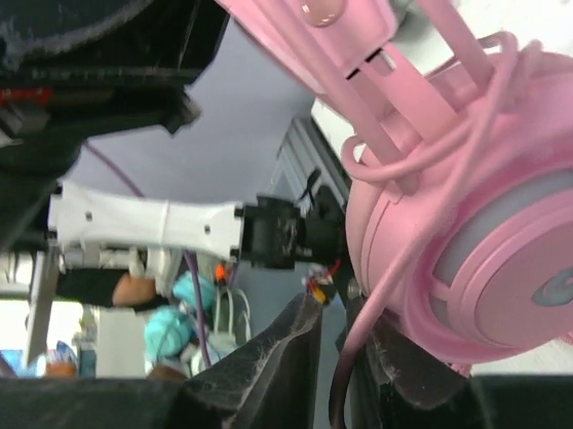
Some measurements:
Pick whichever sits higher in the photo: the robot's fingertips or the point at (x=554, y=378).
the robot's fingertips
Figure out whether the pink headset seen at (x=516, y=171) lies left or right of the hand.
right
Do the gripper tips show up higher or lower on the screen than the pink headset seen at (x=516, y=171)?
lower
